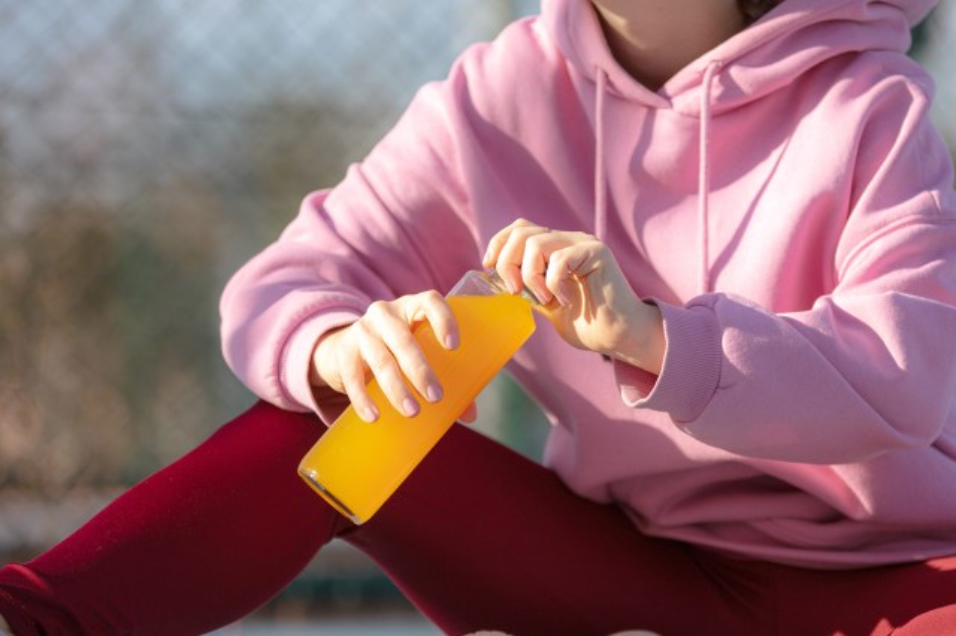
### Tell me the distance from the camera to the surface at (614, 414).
1.99 m

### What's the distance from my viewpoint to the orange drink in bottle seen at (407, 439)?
1.68 m

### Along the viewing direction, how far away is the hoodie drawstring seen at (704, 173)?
1.94 m

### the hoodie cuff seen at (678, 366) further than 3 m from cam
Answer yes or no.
No

